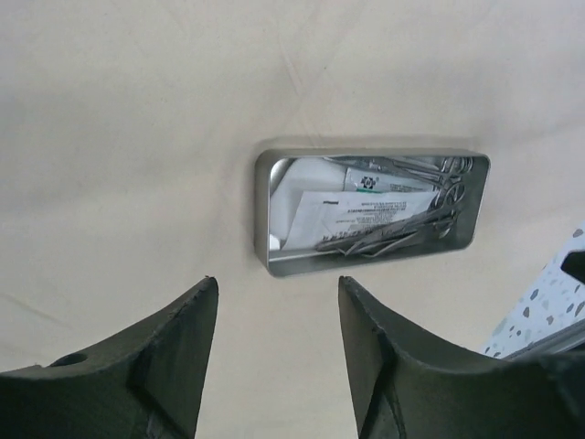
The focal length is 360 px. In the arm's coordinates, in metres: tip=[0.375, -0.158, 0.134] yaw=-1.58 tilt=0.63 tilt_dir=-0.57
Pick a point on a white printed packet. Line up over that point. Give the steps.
White printed packet: pixel (327, 215)
Where the gripper would land: (225, 208)
Gap right in the picture ≈ 0.076 m
Gap up in the picture ≈ -0.011 m
Picture right, in the arm's axes = (cos(yaw), sin(yaw)) = (cos(-1.58), sin(-1.58)) = (-0.009, -1.000)
Picture up, in the arm's axes = (-sin(yaw), cos(yaw)) = (1.000, -0.009)
Move = gap right * picture right + gap up * picture up = 0.076 * (-0.009, -1.000) + (-0.011) * (1.000, -0.009) = (-0.012, -0.076) m
Goal = tip + move = (0.375, -0.158) + (-0.012, -0.076) = (0.363, -0.234) m
Distance to move = sqrt((-0.012)^2 + (-0.076)^2) = 0.077 m
Lined up to begin with (within 0.02 m)? 0.077 >= 0.02, so no
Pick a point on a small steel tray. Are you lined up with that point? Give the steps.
Small steel tray: pixel (281, 262)
Where the gripper would land: (225, 208)
Gap right in the picture ≈ 0.039 m
Gap up in the picture ≈ -0.047 m
Picture right, in the arm's axes = (cos(yaw), sin(yaw)) = (cos(-1.58), sin(-1.58)) = (-0.009, -1.000)
Picture up, in the arm's axes = (-sin(yaw), cos(yaw)) = (1.000, -0.009)
Move = gap right * picture right + gap up * picture up = 0.039 * (-0.009, -1.000) + (-0.047) * (1.000, -0.009) = (-0.047, -0.039) m
Goal = tip + move = (0.375, -0.158) + (-0.047, -0.039) = (0.328, -0.197) m
Distance to move = sqrt((-0.047)^2 + (-0.039)^2) = 0.061 m
Lined up (within 0.02 m)? 0.061 >= 0.02, so no
